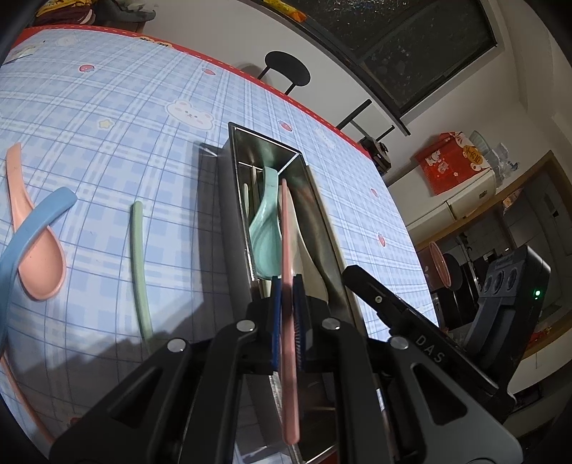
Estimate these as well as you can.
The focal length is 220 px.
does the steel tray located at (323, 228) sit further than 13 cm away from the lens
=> yes
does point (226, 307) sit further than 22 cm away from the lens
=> no
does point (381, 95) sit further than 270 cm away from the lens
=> no
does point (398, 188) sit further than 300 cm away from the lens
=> no
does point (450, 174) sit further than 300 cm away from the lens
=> no
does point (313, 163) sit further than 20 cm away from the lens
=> yes
